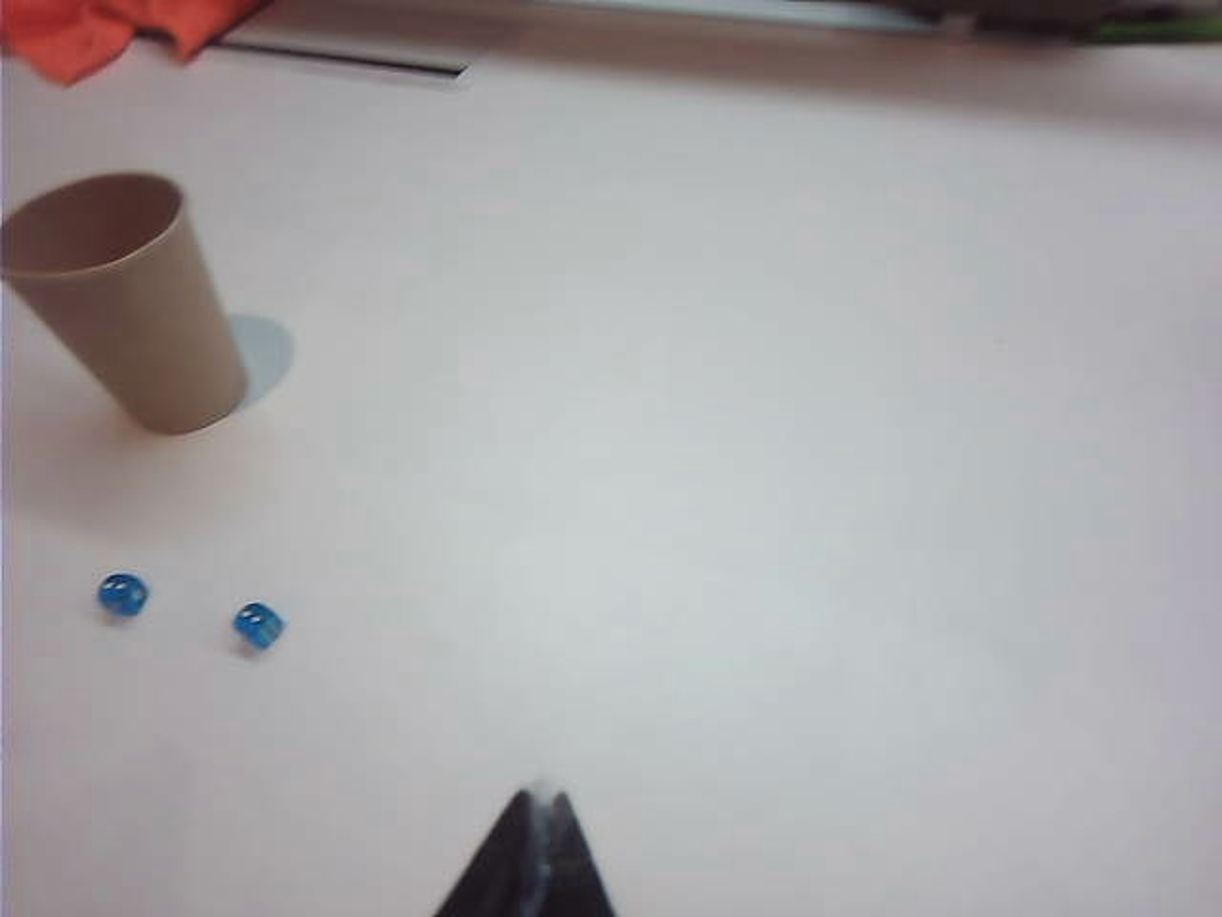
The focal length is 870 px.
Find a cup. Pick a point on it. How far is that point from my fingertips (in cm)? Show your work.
Where the fingertips would meet: pixel (540, 794), depth: about 9.6 cm
Cup: pixel (125, 302), depth: about 32.7 cm
Forward = object depth - fingertip depth = 32.7 - 9.6 = 23.1 cm
Right of the fingertips: about -17.7 cm
Down from the fingertips: about -9.4 cm
Straight-line distance = sqrt(forward^2 + right^2 + down^2) = sqrt(23.1^2 + (-17.7)^2 + (-9.4)^2) = 30.6 cm
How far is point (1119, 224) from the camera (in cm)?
44.8
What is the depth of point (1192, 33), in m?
0.577
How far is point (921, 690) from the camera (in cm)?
28.4
